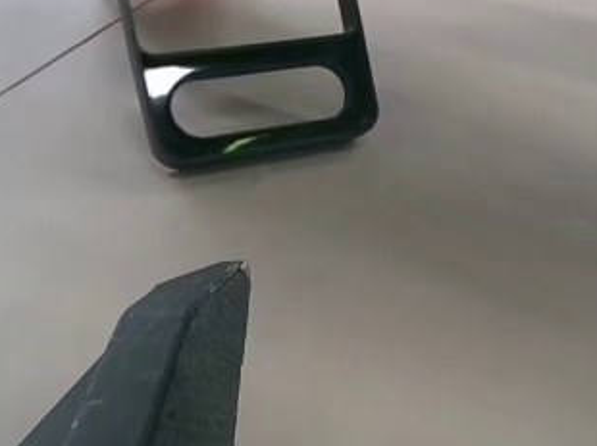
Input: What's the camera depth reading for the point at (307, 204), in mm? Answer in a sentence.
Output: Relative to the camera, the point at (307, 204) sits at a depth of 241 mm.
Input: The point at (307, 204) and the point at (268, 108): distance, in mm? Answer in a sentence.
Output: The point at (307, 204) and the point at (268, 108) sit about 55 mm from each other.
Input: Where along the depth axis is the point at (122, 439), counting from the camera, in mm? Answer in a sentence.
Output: From the lens, the point at (122, 439) is about 64 mm away.
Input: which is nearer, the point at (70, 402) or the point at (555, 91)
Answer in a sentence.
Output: Between the point at (70, 402) and the point at (555, 91), the lens is nearest to the point at (70, 402).
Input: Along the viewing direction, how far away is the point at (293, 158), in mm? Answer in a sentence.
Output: From the lens, the point at (293, 158) is about 260 mm away.
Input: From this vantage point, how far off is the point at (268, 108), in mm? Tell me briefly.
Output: The depth of the point at (268, 108) is 280 mm.
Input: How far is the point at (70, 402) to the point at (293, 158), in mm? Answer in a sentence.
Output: Measured in 3D, the distance from the point at (70, 402) to the point at (293, 158) is 196 mm.
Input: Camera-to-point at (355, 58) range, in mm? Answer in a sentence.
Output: The camera's distance to the point at (355, 58) comes out to 260 mm.
